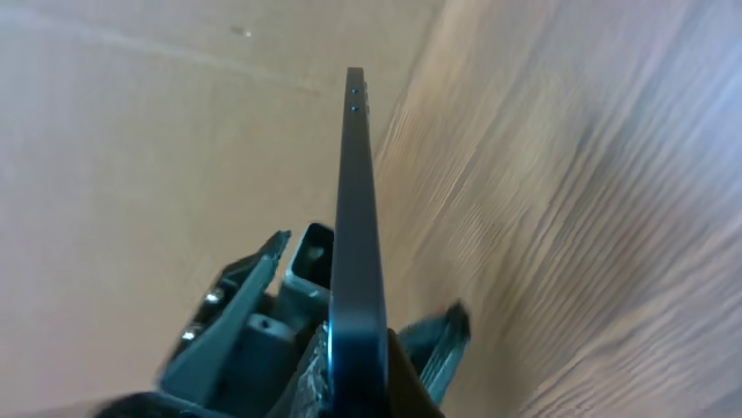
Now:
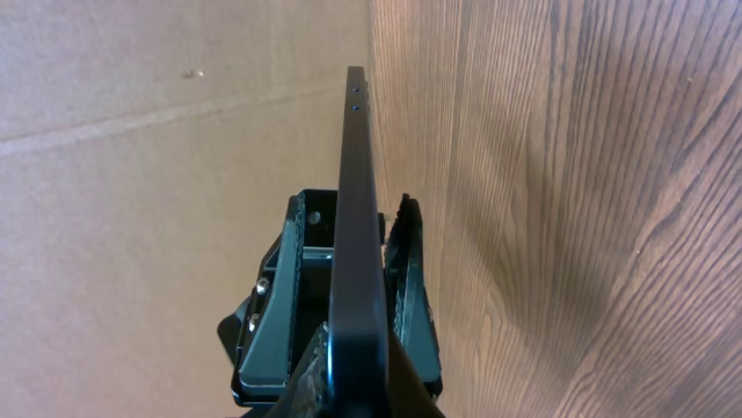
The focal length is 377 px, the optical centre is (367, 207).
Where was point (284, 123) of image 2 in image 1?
[301, 114]
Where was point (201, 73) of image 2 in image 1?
[248, 34]
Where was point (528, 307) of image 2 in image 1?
[454, 375]
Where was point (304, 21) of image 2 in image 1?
[363, 34]
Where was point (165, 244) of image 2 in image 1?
[132, 176]
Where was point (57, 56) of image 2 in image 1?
out of view
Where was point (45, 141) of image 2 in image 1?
[65, 24]
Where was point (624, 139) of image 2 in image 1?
[602, 263]
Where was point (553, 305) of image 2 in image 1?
[478, 383]
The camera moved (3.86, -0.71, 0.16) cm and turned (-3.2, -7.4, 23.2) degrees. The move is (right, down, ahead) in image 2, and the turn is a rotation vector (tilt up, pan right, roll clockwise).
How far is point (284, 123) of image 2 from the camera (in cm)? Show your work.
Same point in image 1: (301, 114)
Lens distortion: small
Without the rotation = (301, 114) rotated by (3.2, 7.4, -23.2) degrees = (313, 118)
Shift in x = 313 - 284 = 29 px
Pixels from centre = 313 - 367 = -54 px
Depth = (focal length · move right - pixels from centre · move ahead) / shift = (377 · 3.86 - (-54) · 0.16) / 29 = (1455.22 - (-8.64)) / 29 = 1463.86 / 29 = 50.5 cm
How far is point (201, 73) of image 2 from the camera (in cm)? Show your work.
Same point in image 1: (248, 34)
Lens distortion: small
Without the rotation = (248, 34) rotated by (3.2, 7.4, -23.2) degrees = (236, 67)
Shift in x = 236 - 201 = 35 px
Pixels from centre = 236 - 367 = -131 px
Depth = (focal length · move right - pixels from centre · move ahead) / shift = (377 · 3.86 - (-131) · 0.16) / 35 = (1455.22 - (-20.96)) / 35 = 1476.18 / 35 = 42.2 cm
